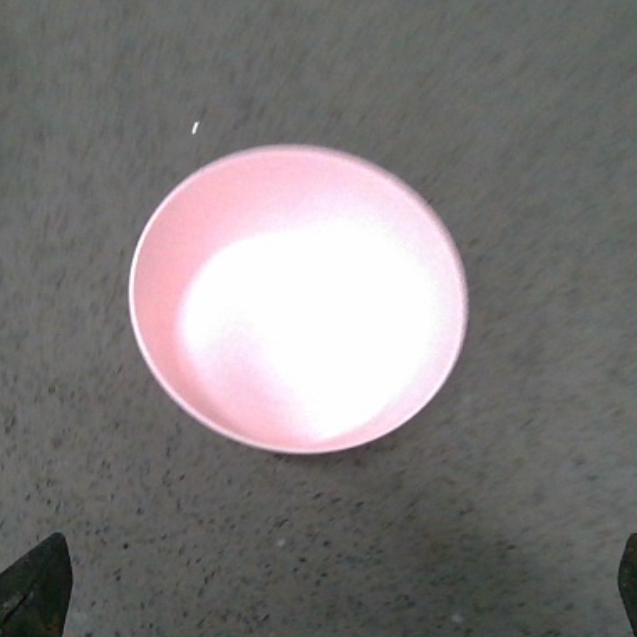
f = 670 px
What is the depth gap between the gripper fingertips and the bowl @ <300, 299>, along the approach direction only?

The bowl @ <300, 299> is 7.8in ahead.

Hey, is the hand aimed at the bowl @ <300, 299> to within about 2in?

yes

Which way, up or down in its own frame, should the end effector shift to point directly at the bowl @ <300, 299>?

Shift down.

